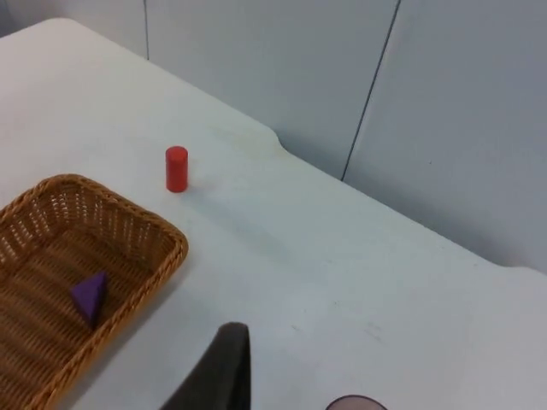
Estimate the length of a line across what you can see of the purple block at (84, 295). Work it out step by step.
Actual size: about 3.3 cm
Edges: (71, 291), (103, 301)
Size in pixels = sqrt((103 - 71)^2 + (301 - 291)^2) = 34 px
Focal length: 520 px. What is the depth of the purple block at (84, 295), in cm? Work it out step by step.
Distance from the camera = focal length * actual size / size in pixels = 520 * 3.3 / 34 = 50.5 cm
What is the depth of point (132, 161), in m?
0.75
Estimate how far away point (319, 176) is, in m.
0.79
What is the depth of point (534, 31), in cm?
54.8
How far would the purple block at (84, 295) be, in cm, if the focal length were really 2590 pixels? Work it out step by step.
Distance from the camera = focal length * actual size / size in pixels = 2590 * 3.3 / 34 = 251.4 cm
